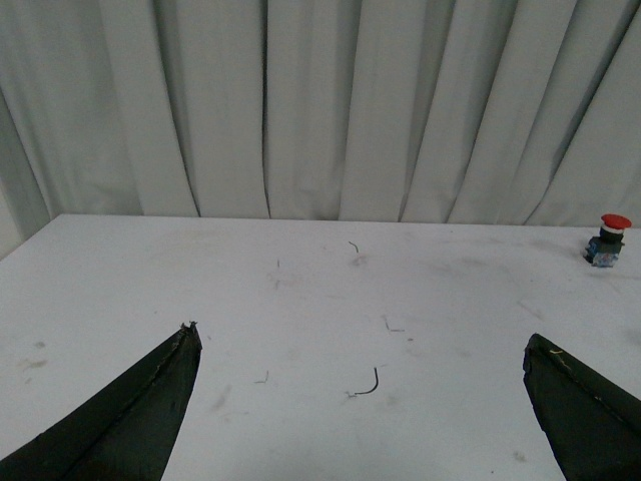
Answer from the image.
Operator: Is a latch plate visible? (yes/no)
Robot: No
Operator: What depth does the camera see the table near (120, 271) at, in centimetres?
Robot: 55.4 cm
